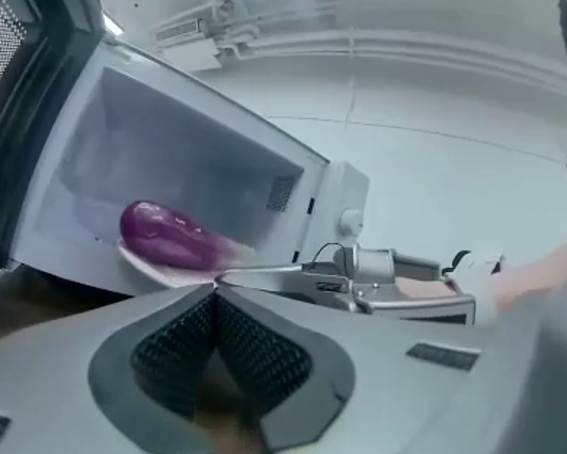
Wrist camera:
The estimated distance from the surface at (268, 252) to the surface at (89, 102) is 0.29 meters.
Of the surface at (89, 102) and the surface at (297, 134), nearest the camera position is the surface at (89, 102).
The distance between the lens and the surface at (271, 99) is 2.33 meters.
